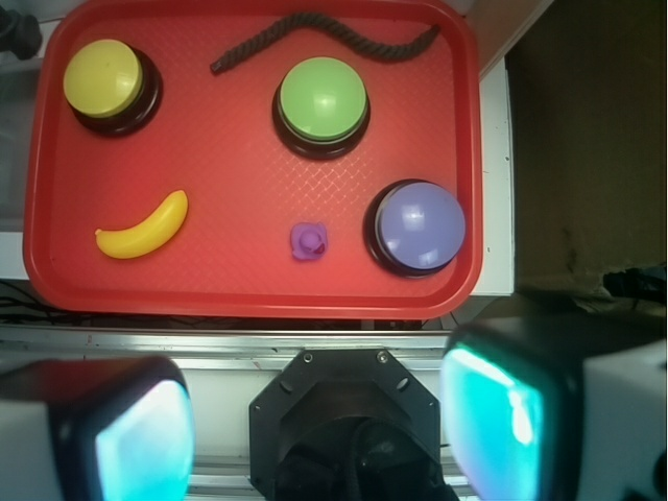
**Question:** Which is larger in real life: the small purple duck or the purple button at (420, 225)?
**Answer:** purple button

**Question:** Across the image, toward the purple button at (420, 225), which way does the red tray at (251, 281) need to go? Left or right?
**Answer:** right

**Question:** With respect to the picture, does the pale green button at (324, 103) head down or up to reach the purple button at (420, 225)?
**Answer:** down

